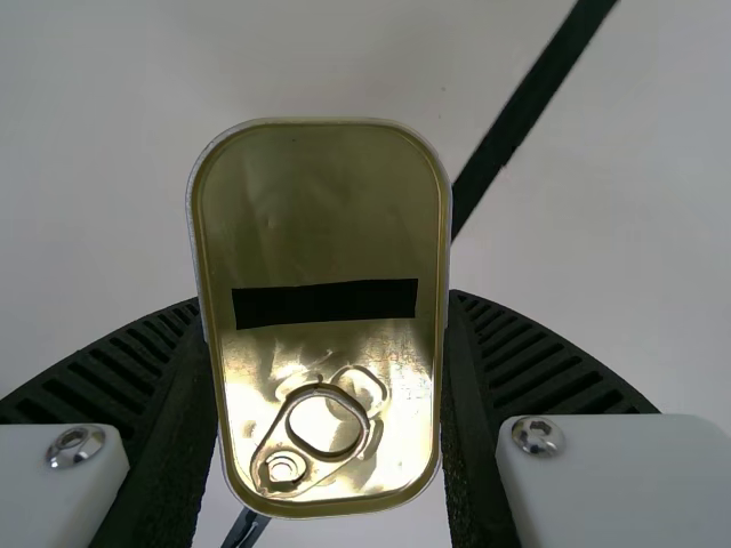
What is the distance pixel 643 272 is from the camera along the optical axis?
0.860 ft

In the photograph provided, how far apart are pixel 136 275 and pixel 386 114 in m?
0.157

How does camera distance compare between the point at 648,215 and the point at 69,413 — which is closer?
the point at 69,413

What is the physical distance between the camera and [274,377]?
0.339 feet

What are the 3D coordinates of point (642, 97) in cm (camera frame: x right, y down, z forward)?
(15.3, -9.7, 24.5)

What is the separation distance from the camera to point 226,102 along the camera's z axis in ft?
0.744

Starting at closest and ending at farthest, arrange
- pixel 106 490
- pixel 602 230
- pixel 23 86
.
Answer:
pixel 106 490
pixel 23 86
pixel 602 230

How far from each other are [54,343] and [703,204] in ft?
1.221

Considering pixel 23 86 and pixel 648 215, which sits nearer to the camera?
pixel 23 86

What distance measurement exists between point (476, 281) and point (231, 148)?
7.39 inches

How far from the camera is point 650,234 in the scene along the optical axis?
259 mm

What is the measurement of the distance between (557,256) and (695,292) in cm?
9.2

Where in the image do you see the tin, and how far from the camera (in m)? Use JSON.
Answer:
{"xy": [321, 228], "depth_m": 0.098}

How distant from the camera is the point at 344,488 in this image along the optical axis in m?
0.110

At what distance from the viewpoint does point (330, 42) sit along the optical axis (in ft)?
0.744

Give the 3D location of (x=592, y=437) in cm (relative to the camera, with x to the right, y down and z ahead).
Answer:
(3.2, 2.3, 6.3)

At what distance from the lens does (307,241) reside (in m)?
0.098

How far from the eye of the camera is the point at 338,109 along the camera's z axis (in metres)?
0.233
